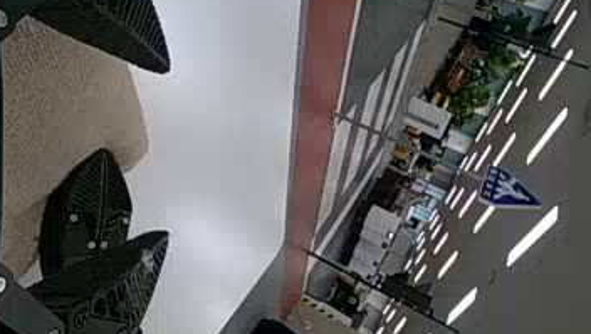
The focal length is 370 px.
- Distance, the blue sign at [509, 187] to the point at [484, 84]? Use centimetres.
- 730.3 cm
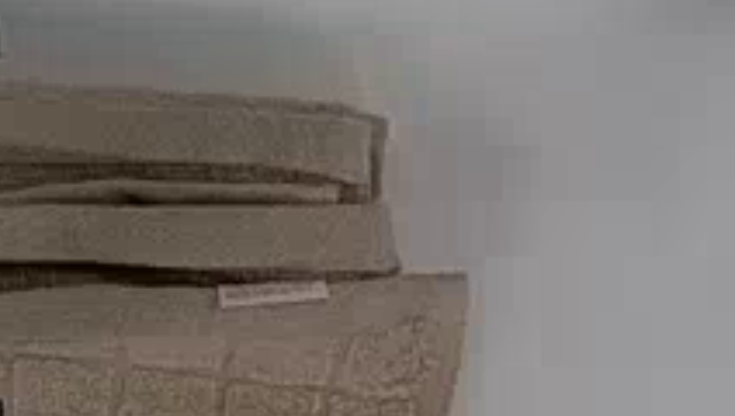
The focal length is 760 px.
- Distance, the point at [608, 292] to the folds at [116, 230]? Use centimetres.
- 16.7 cm
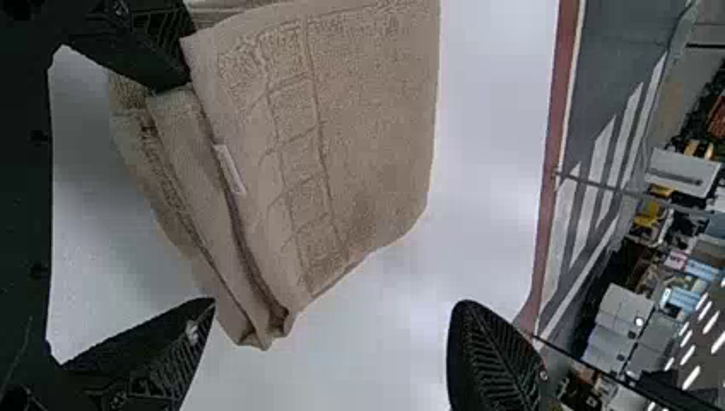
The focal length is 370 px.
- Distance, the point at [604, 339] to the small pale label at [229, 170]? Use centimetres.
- 926.4 cm
